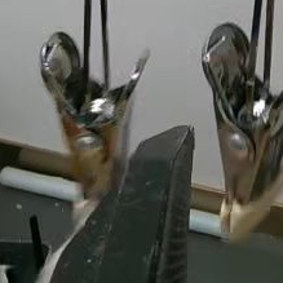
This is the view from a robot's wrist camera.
Question: what depth is the point at <228, 29> at
Answer: Around 5.9 in

Question: What's the z-distance of the point at <99, 255> from the camera?
Answer: Around 2.7 in

Question: Is the point at <164, 203> more distant from the camera than 7 in? Reply YES or NO.
Answer: NO

Question: Give the depth of the point at <158, 238> relative to the camera.
Answer: Around 2.8 in

Question: how far apart the point at <228, 29> and the point at <158, 238>
Answer: Around 3.7 in

